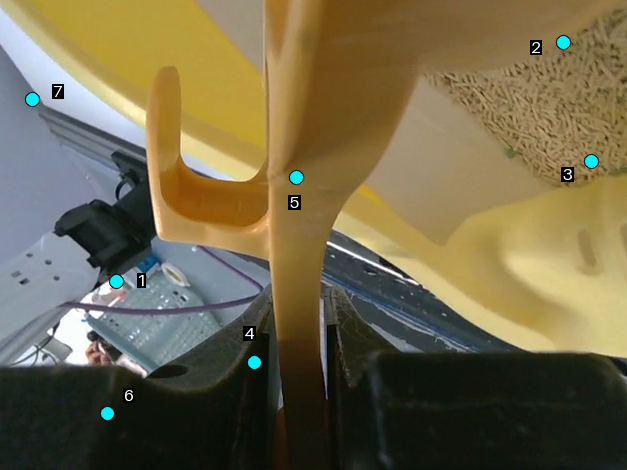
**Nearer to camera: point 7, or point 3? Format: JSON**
{"value": "point 3"}

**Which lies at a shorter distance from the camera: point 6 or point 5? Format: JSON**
{"value": "point 6"}

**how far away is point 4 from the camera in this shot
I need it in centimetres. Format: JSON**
{"value_cm": 8.3}

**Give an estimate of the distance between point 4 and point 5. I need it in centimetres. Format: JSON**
{"value_cm": 3.7}

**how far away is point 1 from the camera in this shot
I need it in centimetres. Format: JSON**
{"value_cm": 83.7}

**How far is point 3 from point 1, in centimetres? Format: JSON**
{"value_cm": 84.2}

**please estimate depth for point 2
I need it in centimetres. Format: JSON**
{"value_cm": 14.9}

